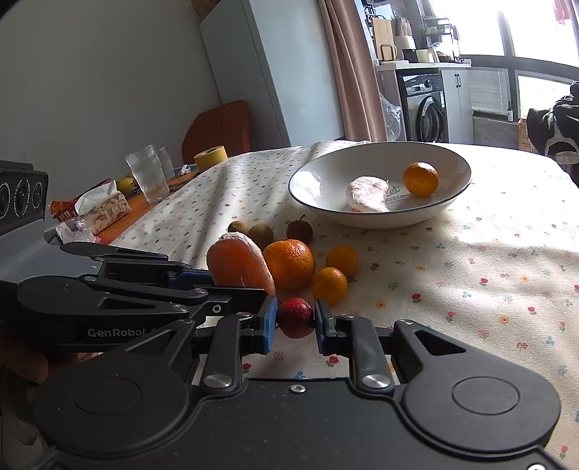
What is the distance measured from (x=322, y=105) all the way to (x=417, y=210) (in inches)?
43.17

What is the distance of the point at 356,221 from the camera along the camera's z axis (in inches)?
8.88

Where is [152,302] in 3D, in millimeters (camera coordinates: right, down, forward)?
(-66, 29, 108)

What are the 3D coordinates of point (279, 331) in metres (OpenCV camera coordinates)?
(-0.012, 0.064, 0.180)

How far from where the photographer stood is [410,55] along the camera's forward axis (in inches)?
60.11

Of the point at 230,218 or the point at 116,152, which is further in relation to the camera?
the point at 116,152

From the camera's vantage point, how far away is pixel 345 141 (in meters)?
0.534

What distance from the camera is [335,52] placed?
103.7 centimetres

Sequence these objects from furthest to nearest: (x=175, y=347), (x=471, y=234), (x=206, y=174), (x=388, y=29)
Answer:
(x=388, y=29) > (x=206, y=174) > (x=471, y=234) > (x=175, y=347)

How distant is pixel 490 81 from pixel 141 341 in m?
2.993

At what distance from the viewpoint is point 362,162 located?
358mm

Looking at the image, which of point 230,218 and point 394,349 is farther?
point 230,218

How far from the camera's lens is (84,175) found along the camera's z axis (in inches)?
39.83

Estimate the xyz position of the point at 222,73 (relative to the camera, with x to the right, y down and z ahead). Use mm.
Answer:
(-387, -862, 1182)

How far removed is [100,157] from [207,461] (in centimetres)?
146.5

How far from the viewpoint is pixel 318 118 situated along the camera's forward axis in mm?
1133

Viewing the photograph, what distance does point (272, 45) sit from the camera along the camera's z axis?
886 millimetres

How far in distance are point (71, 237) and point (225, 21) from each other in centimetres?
112.3

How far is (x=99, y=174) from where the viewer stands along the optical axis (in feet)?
3.488

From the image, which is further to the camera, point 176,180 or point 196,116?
point 196,116

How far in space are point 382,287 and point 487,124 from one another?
273.2 cm

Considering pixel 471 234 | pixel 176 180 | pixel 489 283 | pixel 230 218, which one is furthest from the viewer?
pixel 176 180

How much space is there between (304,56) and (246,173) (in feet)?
2.692
